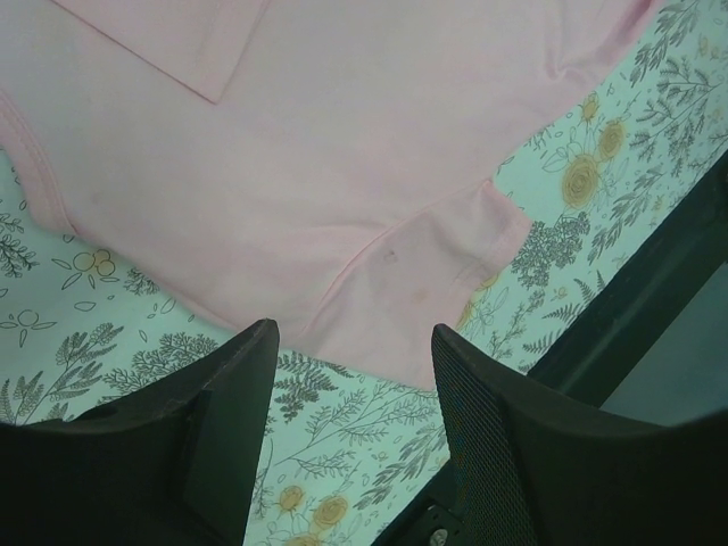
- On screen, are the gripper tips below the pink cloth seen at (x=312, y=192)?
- Yes.
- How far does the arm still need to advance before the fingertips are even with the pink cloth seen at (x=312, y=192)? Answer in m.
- 0.115m.
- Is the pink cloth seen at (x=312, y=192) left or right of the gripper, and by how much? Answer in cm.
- 2.3cm left.
